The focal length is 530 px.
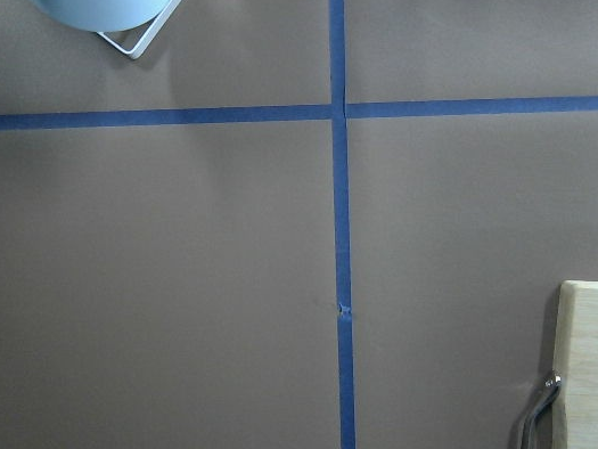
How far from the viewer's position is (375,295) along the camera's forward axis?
361 mm

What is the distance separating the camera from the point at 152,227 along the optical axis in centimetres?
35.0

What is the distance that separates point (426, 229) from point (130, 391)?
22.8cm

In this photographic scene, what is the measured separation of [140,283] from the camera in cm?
35.2

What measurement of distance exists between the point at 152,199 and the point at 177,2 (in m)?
0.130

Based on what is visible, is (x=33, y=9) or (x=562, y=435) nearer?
(x=33, y=9)

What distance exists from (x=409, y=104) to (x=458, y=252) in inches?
4.12

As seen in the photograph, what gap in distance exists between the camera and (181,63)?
34.4 cm

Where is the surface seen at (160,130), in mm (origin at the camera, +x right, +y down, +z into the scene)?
(-92, -62, 346)

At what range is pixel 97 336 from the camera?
35.3cm

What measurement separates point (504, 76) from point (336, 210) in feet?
0.465

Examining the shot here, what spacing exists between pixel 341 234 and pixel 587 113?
0.601 feet

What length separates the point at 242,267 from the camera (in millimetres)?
355

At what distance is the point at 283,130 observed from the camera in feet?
1.149

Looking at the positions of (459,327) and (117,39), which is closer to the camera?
(117,39)

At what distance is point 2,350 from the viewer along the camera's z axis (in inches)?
13.79

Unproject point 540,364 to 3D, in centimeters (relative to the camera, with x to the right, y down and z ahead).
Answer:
(16.5, 9.5, 36.9)

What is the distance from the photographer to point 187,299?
1.163ft

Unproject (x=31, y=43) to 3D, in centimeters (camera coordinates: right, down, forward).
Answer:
(-17.5, -11.8, 33.8)

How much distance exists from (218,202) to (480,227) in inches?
6.95

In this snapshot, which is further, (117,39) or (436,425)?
(436,425)
